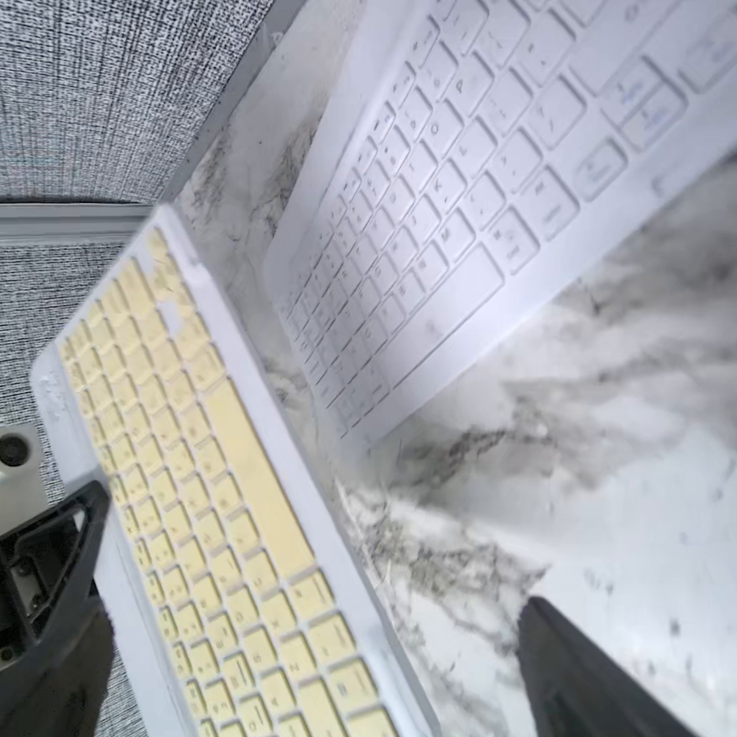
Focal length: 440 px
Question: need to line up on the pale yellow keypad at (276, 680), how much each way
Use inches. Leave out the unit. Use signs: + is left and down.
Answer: [+1, +3]

